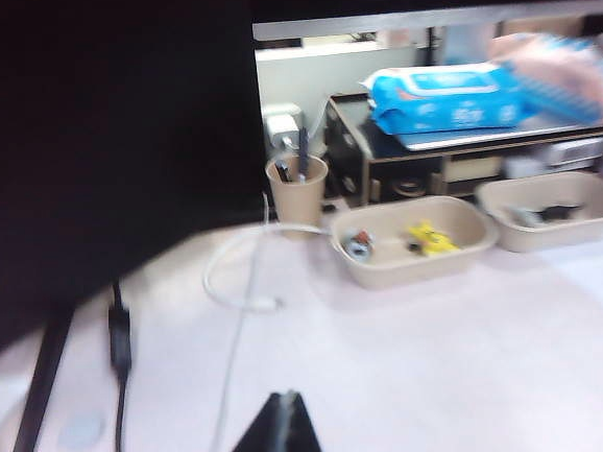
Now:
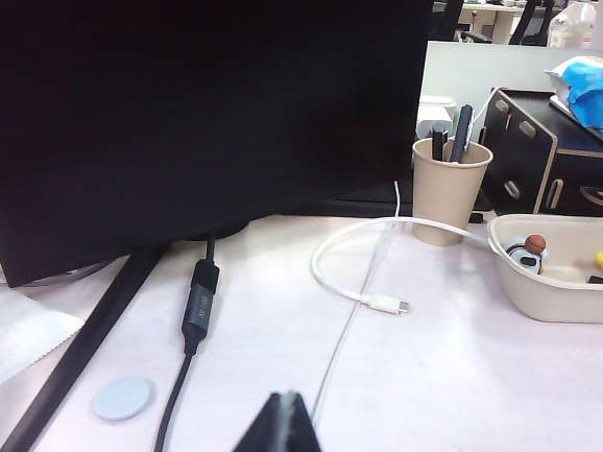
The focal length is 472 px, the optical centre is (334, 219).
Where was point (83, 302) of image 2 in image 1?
[22, 365]
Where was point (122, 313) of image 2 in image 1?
[58, 366]
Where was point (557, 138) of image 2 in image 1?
[370, 149]
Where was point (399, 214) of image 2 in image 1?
[268, 218]
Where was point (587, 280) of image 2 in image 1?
[406, 248]
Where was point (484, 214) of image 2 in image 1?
[335, 204]
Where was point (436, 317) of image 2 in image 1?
[303, 306]
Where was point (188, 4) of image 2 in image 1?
[53, 133]
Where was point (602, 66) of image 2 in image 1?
[399, 76]
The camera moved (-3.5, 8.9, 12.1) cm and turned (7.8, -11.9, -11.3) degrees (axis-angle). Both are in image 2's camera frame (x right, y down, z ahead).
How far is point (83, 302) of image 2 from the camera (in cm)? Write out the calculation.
Same point in image 1: (22, 365)
Lens distortion: small
With the camera's turn undone = (22, 365) rotated by (-7.8, 11.9, 11.3) degrees = (112, 366)
Shift in y = 366 − 302 = 64 px
Pixels from centre = 366 − 219 = 147 px
Depth = (focal length × move down − pixels from centre × move ahead) ÷ shift = (472 × 8.9 − 147 × 12.1) ÷ 64 = (4200.8 − 1778.7) ÷ 64 = 2422.1 ÷ 64 = 37.8 cm
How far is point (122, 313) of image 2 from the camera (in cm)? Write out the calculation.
Same point in image 1: (58, 366)
Lens distortion: small
With the camera's turn undone = (58, 366) rotated by (-7.8, 11.9, 11.3) degrees = (141, 375)
Shift in y = 375 − 313 = 62 px
Pixels from centre = 375 − 219 = 156 px
Depth = (focal length × move down − pixels from centre × move ahead) ÷ shift = (472 × 8.9 − 156 × 12.1) ÷ 62 = (4200.8 − 1887.6) ÷ 62 = 2313.2 ÷ 62 = 37.3 cm
